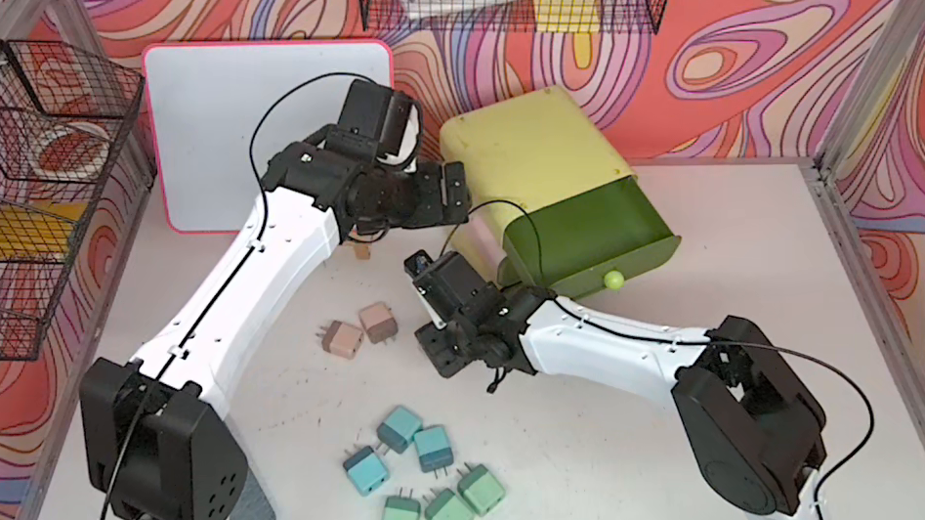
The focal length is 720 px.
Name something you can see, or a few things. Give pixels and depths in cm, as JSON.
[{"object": "teal plug", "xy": [363, 465], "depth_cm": 87.6}, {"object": "yellow item in left basket", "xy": [8, 232], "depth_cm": 72.7}, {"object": "yellow block in back basket", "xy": [582, 6], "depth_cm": 91.9}]
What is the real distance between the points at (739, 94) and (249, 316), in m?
0.94
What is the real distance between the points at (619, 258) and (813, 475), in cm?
32.8
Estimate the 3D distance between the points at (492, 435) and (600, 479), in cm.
14.4
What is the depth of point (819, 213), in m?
1.18
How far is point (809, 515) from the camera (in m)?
0.57
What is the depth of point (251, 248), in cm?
53.5
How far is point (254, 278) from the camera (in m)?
0.52
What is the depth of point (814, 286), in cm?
107.6
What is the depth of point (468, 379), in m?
0.98
